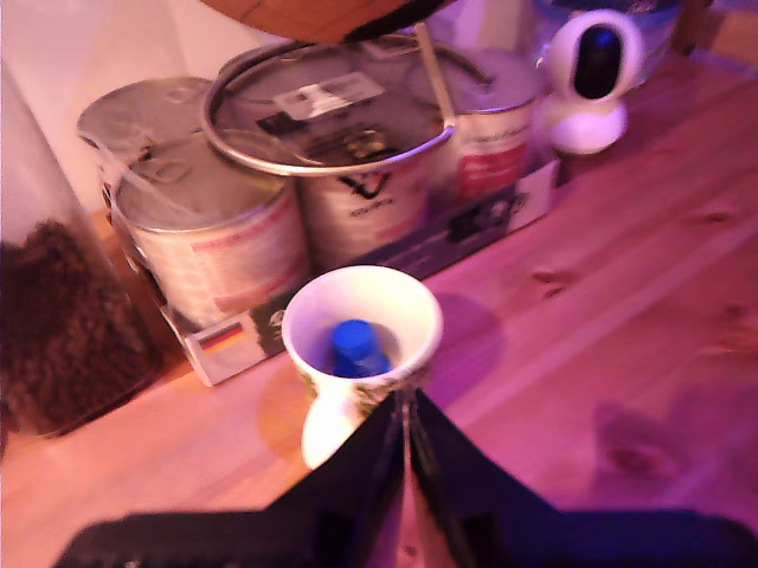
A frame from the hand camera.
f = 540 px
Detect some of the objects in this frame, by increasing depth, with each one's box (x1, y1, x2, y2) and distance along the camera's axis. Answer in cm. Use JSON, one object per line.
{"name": "tin can", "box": [113, 134, 310, 328], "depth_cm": 29.1}
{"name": "clear container", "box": [0, 62, 161, 435], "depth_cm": 30.8}
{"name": "blue cap", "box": [332, 320, 378, 361], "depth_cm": 30.9}
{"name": "white mug", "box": [282, 265, 443, 469], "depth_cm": 31.2}
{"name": "cardboard tray", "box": [131, 156, 560, 387], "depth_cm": 33.4}
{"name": "tin can", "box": [207, 44, 444, 270], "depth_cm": 34.8}
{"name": "tin can", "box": [77, 77, 211, 206], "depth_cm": 36.0}
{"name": "tin can", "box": [403, 50, 540, 205], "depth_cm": 36.1}
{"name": "white security camera", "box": [540, 9, 643, 155], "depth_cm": 46.8}

